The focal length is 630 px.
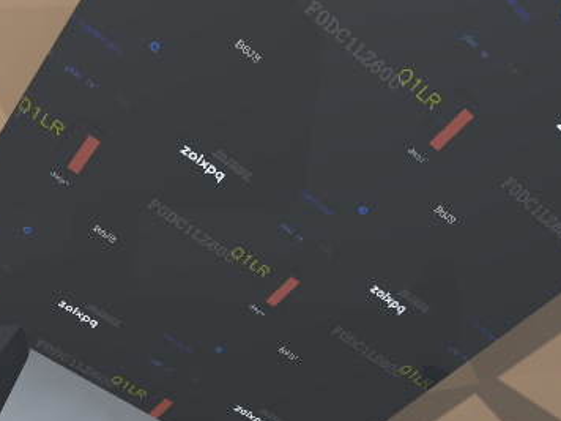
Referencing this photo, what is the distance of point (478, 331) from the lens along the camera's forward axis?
0.19 meters

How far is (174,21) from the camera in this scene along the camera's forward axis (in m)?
0.15

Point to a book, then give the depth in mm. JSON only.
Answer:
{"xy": [367, 133], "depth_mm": 162}

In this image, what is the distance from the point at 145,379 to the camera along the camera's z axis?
20.9cm

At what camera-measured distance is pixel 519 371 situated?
220mm

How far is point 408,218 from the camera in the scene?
17.3 centimetres

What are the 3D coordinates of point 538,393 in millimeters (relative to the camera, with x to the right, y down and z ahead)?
(94, 67, 225)

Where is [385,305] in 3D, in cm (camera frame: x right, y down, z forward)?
(3.2, 2.8, 18.8)

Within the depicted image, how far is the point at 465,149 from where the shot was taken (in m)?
0.16

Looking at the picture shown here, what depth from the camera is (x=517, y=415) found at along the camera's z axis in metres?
0.23

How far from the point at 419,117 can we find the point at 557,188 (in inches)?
1.67

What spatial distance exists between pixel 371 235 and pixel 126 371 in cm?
9.5

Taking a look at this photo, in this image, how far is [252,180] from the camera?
17.0 centimetres
